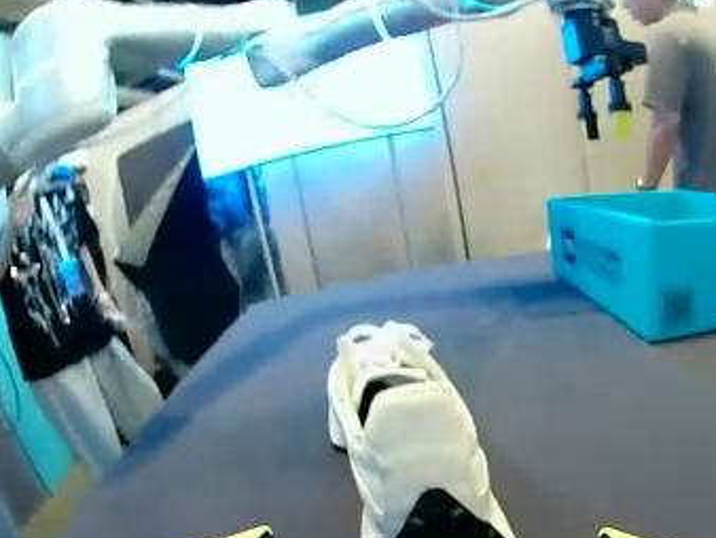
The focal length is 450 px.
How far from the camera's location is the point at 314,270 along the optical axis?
224.3 centimetres

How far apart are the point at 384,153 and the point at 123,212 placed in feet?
5.47

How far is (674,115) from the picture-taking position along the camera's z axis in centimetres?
103.0

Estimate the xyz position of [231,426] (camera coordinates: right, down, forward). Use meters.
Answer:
(-0.147, 0.169, 0.467)

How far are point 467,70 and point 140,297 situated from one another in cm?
211.5

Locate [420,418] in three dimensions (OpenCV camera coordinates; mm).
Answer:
(27, 66, 189)

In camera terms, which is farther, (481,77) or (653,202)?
(481,77)

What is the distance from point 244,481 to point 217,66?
1.93m

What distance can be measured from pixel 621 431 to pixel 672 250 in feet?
0.74

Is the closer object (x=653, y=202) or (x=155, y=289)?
(x=653, y=202)

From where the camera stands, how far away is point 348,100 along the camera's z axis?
6.099ft

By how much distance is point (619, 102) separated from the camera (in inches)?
18.39

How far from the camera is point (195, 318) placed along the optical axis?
2244mm

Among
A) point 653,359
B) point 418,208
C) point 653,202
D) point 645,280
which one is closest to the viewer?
point 653,359

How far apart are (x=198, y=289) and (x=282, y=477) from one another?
197.6 centimetres

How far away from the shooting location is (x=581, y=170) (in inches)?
76.34

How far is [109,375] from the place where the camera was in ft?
4.22

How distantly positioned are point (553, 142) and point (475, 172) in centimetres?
40.9

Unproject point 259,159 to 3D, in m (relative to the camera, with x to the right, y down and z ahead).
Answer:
(-0.440, -0.492, 1.911)

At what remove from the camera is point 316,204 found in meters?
2.17

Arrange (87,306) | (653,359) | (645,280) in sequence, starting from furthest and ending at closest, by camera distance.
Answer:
(87,306)
(645,280)
(653,359)

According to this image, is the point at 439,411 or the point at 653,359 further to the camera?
the point at 653,359

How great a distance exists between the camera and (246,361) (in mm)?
673
